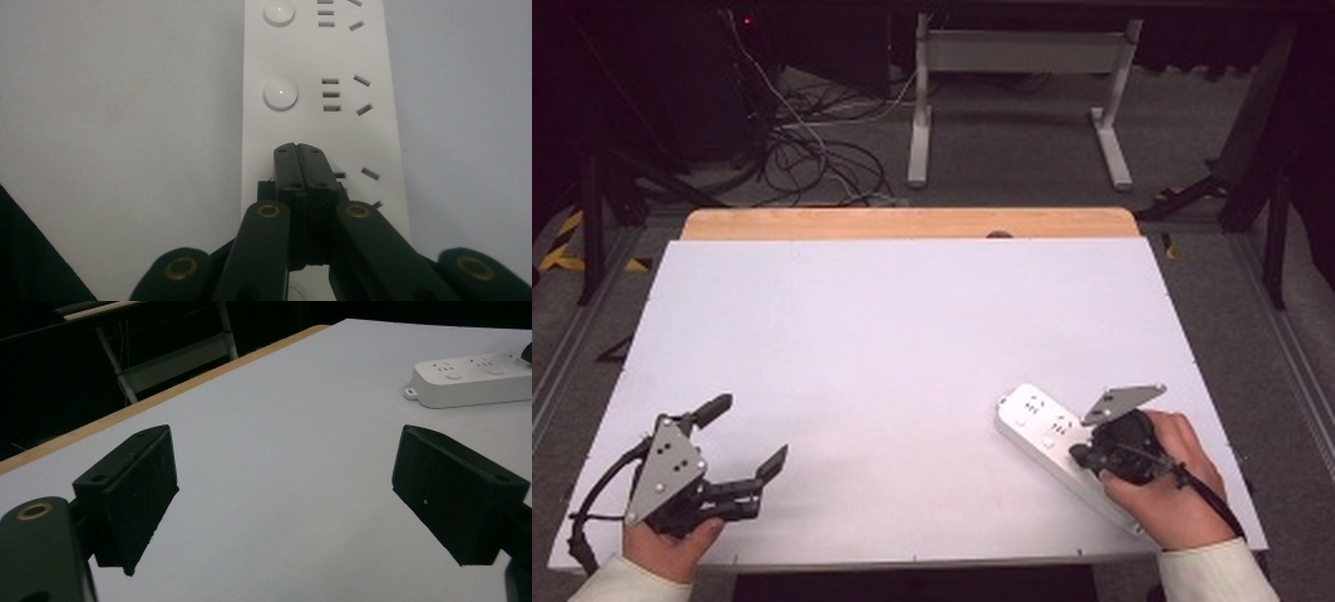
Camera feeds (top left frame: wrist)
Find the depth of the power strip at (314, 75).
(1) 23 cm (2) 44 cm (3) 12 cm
3
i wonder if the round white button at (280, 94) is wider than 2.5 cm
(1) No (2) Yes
1
